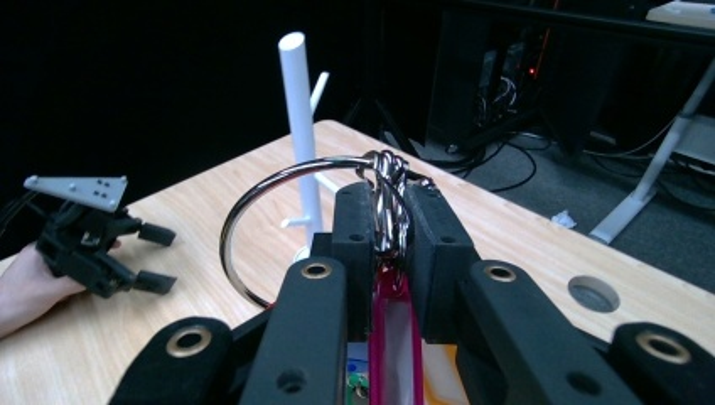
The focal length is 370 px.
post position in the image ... (301, 134)
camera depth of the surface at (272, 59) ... 1.121 metres
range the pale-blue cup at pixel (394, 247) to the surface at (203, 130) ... can't see any pale-blue cup
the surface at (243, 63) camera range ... 1.051 metres
